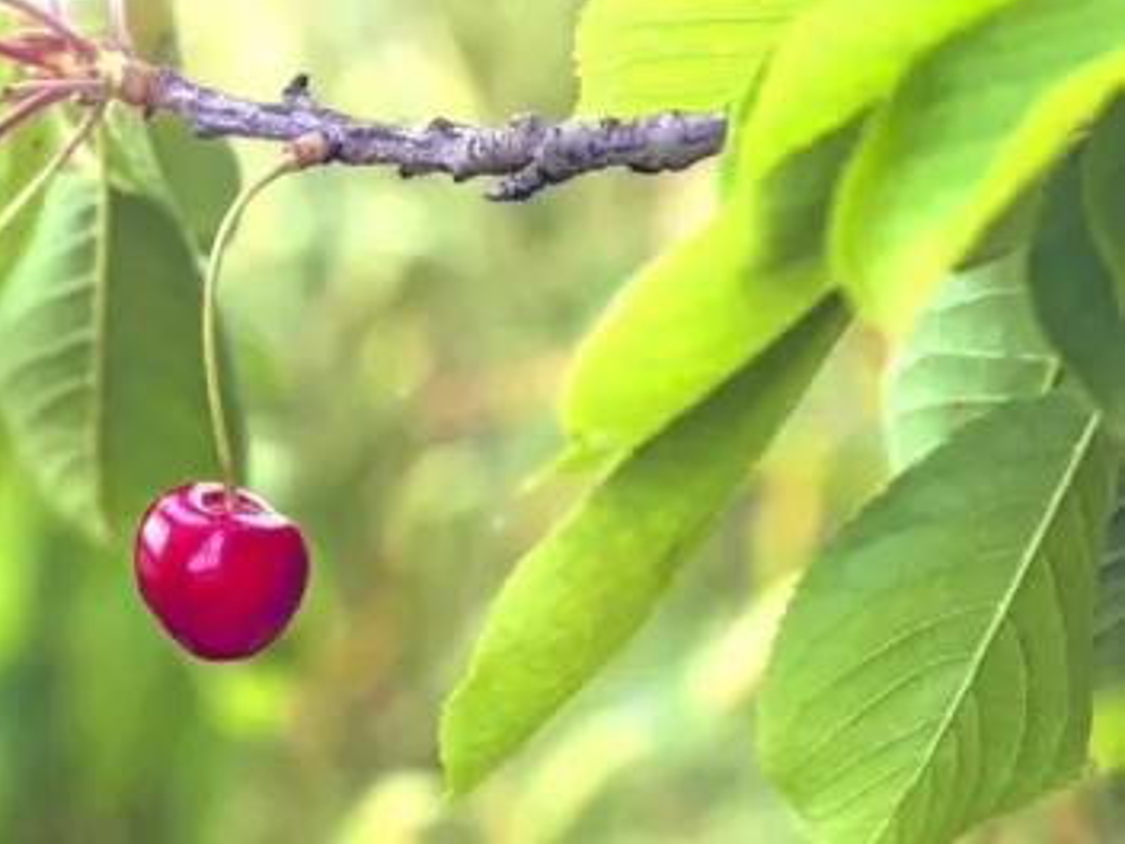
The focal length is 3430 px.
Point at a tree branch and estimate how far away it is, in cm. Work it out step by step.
Pixel: (449, 139)
Opposite edges: (148, 113), (717, 151)
Apparent span = √((717 − 148)² + (151 − 113)²) = 570 px
True span ≈ 6.9 cm
Depth = focal length × true span ÷ apparent span = 3430 × 6.9 ÷ 570 = 41.5 cm
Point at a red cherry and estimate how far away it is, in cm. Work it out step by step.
Pixel: (222, 570)
Opposite edges: (158, 500), (276, 637)
Apparent span = √((276 − 158)² + (637 − 500)²) = 181 px
True span ≈ 2.4 cm
Depth = focal length × true span ÷ apparent span = 3430 × 2.4 ÷ 181 = 45.5 cm
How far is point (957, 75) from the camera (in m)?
0.316
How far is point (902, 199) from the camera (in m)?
0.310
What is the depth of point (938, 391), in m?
0.445
